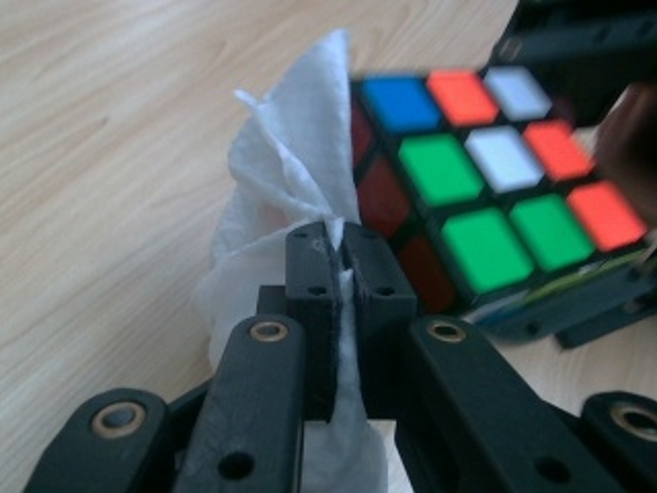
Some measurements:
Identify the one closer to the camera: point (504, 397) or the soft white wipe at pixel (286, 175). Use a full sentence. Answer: Of point (504, 397) and the soft white wipe at pixel (286, 175), nearest the camera position is point (504, 397).
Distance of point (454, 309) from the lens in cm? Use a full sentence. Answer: In camera coordinates, point (454, 309) has a depth of 8.4 cm.
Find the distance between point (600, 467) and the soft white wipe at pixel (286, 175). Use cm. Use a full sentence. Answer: The soft white wipe at pixel (286, 175) lies at a distance from point (600, 467) of about 7.5 cm.
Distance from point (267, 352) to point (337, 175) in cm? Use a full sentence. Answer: A string stretched from point (337, 175) to point (267, 352) would measure 4.5 cm.
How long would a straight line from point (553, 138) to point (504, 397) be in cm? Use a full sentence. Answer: The real-world distance between point (553, 138) and point (504, 397) is approximately 7.5 cm.
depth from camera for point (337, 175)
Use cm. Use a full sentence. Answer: Point (337, 175) has a depth from the camera of 9.6 cm.
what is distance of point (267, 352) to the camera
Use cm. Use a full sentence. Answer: The photo places point (267, 352) at a depth of 6.6 cm.
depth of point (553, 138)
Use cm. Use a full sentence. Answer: The distance from the camera to point (553, 138) is 11.0 cm.
